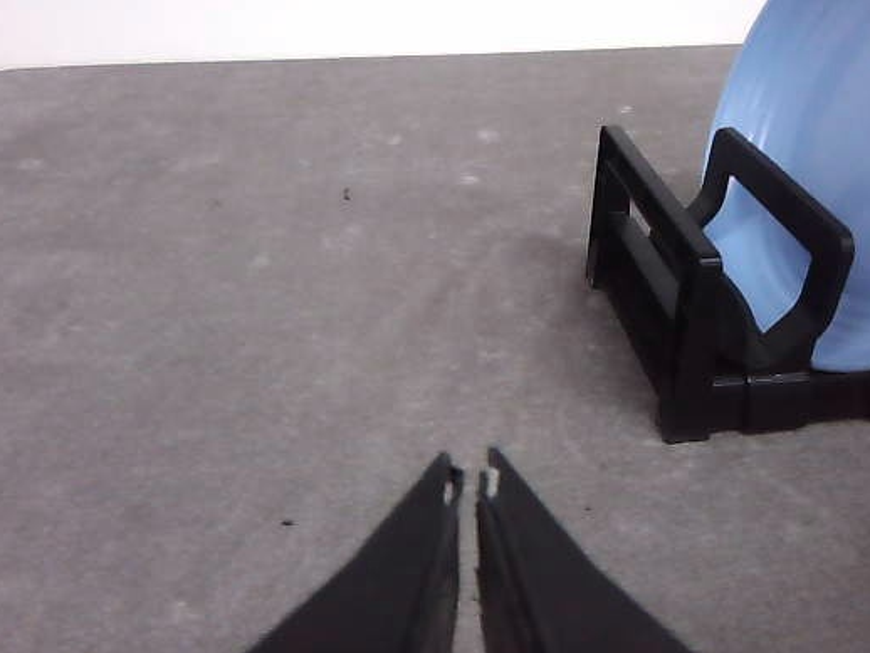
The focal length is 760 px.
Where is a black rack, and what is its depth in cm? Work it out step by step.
Position in the image: (724, 375)
Endpoints: (770, 160), (797, 428)
Apparent size = √((797 − 770)² + (428 − 160)²) = 269 px
Physical size ≈ 10.4 cm
Distance = focal length × physical size / apparent size = 760 × 10.4 / 269 = 29.4 cm
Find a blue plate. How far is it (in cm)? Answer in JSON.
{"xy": [855, 83], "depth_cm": 33.4}
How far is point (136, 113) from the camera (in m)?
0.595
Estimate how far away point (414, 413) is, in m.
0.303
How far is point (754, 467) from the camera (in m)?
0.276
